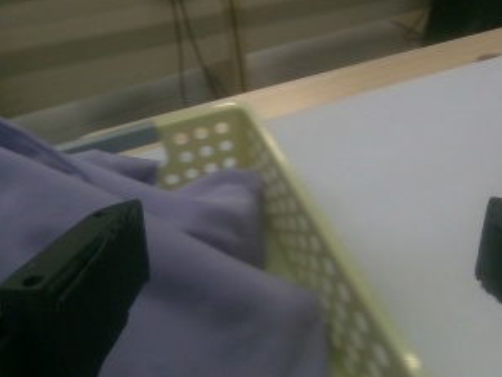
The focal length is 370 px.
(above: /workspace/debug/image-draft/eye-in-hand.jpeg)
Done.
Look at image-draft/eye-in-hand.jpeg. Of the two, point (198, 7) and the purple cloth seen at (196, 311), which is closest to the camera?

The purple cloth seen at (196, 311)

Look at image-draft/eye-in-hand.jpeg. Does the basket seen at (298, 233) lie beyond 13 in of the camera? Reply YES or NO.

NO

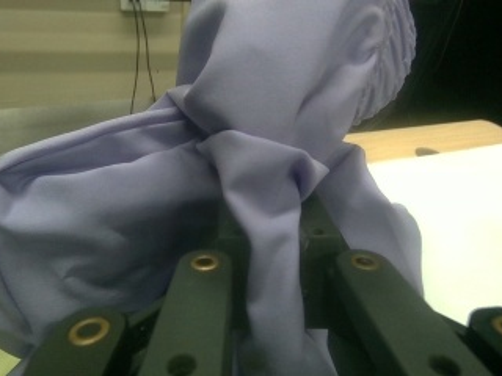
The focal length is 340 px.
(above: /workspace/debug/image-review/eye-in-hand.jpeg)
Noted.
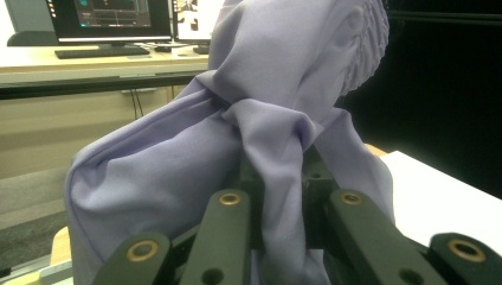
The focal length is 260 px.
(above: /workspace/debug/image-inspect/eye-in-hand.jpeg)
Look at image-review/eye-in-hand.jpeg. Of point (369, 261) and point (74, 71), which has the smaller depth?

Point (369, 261)

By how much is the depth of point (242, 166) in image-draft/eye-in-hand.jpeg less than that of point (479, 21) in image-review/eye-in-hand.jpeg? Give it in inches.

43.3 in

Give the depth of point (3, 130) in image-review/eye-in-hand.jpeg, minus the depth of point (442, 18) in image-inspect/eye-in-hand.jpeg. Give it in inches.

8.2 in

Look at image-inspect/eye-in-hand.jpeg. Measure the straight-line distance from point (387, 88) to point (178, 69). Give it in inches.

45.9 in

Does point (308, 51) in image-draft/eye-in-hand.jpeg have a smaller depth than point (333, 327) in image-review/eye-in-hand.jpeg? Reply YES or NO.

NO

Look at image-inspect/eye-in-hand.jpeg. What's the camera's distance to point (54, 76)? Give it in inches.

40.6 in

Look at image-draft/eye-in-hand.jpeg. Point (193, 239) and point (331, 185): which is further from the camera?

Point (331, 185)

